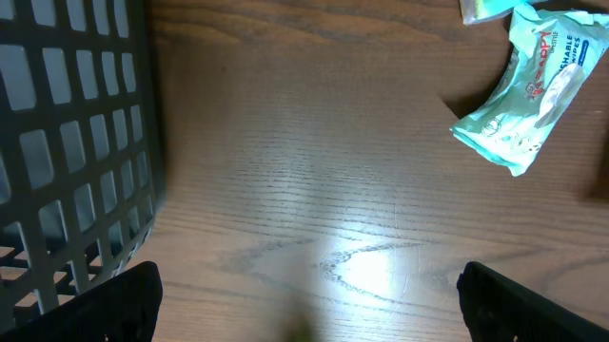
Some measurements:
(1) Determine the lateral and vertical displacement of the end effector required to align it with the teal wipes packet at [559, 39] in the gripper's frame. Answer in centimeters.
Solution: 16.3 cm right / 6.2 cm up
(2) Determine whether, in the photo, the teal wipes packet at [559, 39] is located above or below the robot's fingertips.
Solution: above
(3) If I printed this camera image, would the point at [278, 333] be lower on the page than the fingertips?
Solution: yes
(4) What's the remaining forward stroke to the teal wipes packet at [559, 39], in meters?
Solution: 0.144 m
